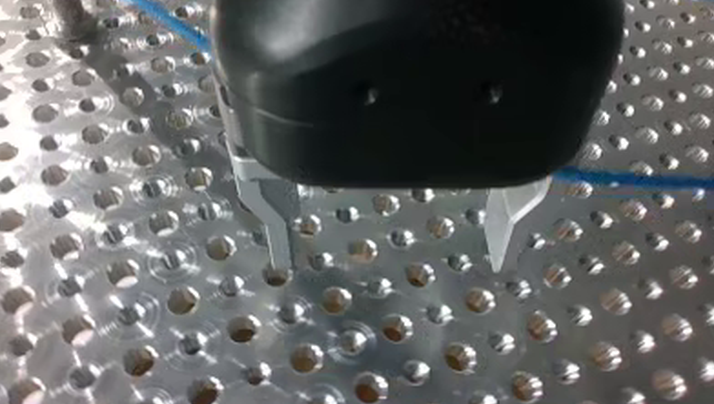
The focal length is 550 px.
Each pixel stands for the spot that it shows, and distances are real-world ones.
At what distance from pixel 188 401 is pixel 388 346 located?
57 millimetres

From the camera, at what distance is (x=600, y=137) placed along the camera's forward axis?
21.9 centimetres

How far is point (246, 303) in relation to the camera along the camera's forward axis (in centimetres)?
16.3

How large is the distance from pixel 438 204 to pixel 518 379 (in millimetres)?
63

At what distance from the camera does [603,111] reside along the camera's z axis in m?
0.227

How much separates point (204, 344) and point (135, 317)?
22 mm

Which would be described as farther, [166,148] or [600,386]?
[166,148]

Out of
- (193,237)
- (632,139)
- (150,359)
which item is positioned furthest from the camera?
(632,139)

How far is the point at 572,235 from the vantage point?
19.0 centimetres

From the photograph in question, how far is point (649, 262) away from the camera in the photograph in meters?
0.188

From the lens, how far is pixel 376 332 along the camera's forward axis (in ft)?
0.534

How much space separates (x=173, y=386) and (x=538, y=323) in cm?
10.9

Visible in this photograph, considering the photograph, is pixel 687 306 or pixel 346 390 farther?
pixel 687 306

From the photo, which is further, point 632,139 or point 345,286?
point 632,139

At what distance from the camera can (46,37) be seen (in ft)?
0.707

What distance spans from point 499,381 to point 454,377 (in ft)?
0.044

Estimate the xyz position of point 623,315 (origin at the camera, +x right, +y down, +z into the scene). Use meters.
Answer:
(0.085, 0.036, 0.175)

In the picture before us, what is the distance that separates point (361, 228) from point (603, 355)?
84 millimetres

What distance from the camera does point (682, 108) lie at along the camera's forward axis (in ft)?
0.768

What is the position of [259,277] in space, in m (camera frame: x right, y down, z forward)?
(-0.030, 0.023, 0.168)

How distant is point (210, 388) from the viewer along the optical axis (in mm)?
148

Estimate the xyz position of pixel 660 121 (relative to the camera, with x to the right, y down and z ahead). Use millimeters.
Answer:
(123, -33, 228)

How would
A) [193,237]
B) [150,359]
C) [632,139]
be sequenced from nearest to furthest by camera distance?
1. [150,359]
2. [193,237]
3. [632,139]
